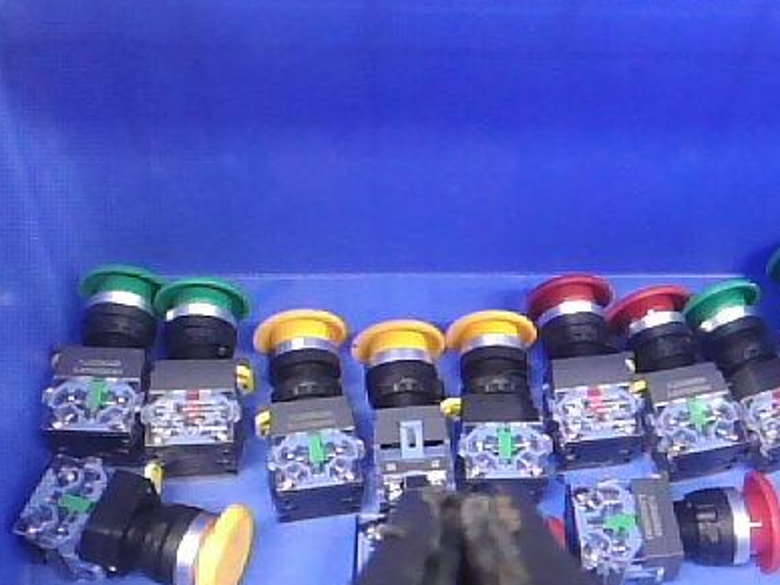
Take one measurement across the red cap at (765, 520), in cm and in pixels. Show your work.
True size ≈ 3.5 cm
Opposite edges: (758, 473), (774, 569)
Size in pixels = √((774 − 758)² + (569 − 473)²) = 97 px
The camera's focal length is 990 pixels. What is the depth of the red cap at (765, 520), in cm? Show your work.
Distance = focal length × true size / size in pixels = 990 × 3.5 / 97 = 35.7 cm
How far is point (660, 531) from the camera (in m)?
0.363
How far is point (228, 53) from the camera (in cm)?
34.7
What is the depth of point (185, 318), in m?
0.394
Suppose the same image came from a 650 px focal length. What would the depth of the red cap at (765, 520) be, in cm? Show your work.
Distance = focal length × true size / size in pixels = 650 × 3.5 / 97 = 23.5 cm
